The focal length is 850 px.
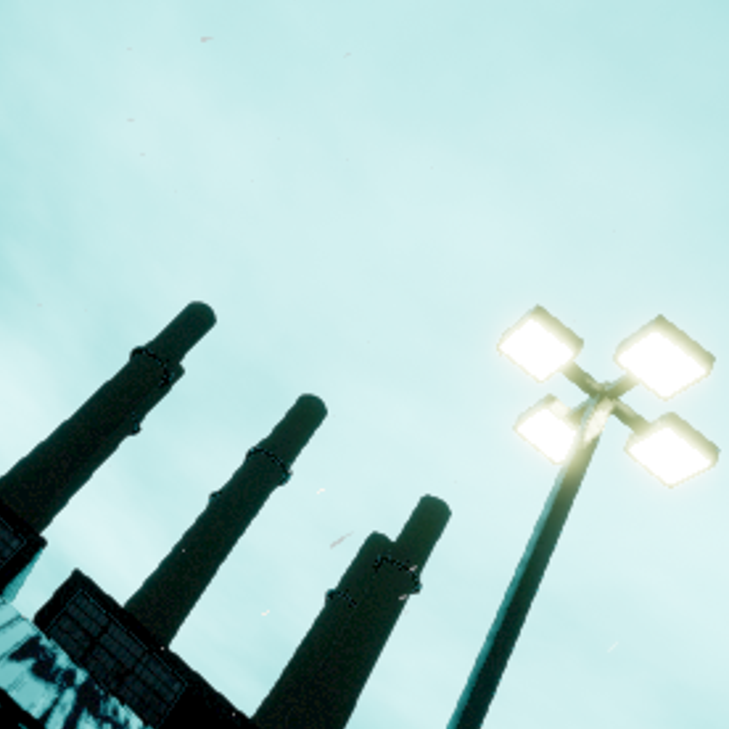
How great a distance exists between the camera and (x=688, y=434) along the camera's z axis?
942cm

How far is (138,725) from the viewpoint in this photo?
19674mm

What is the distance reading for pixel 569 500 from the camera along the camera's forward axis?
8588 millimetres

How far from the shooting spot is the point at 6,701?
1363 cm

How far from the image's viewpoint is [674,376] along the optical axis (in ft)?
29.3

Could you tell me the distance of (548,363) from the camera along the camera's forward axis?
9.57 meters

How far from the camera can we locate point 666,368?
8.89 metres

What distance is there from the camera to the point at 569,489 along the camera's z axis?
28.4 ft
